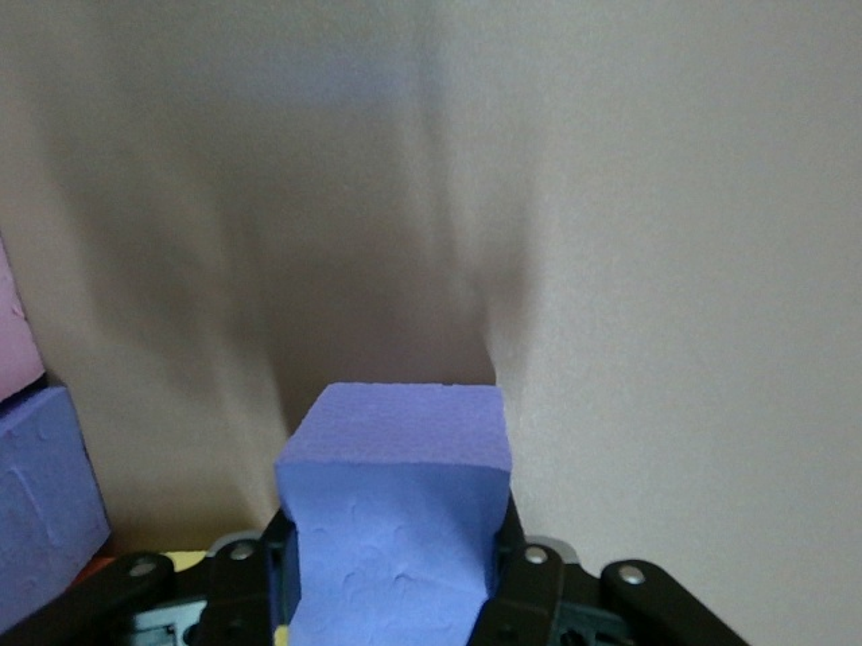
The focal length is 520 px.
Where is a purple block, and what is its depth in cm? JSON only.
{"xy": [393, 471], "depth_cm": 12.1}
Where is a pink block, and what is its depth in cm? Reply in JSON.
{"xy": [22, 366], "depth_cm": 16.5}
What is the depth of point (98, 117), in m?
0.147
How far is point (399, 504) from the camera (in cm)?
12.3
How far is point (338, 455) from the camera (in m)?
0.123
